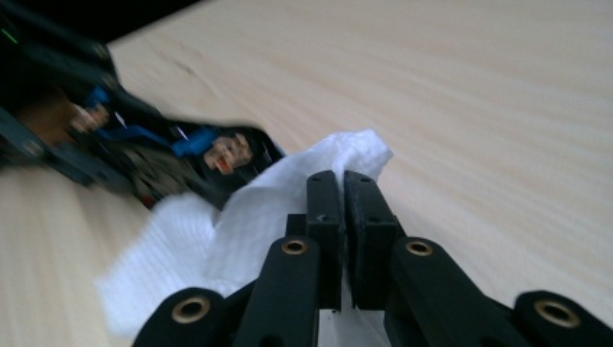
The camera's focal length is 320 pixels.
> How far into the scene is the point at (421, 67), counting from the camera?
24.0 cm
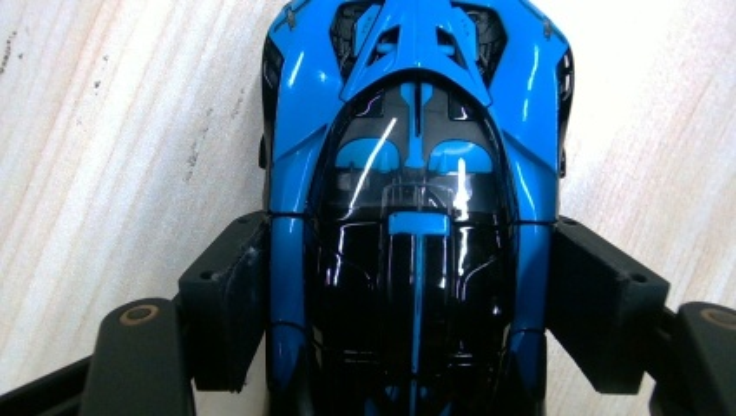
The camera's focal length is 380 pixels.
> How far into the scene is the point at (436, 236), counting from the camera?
7.2 cm
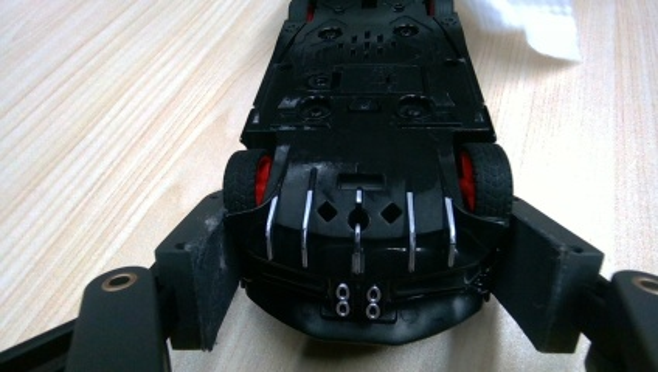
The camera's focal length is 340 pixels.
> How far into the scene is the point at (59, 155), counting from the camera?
15.0 cm
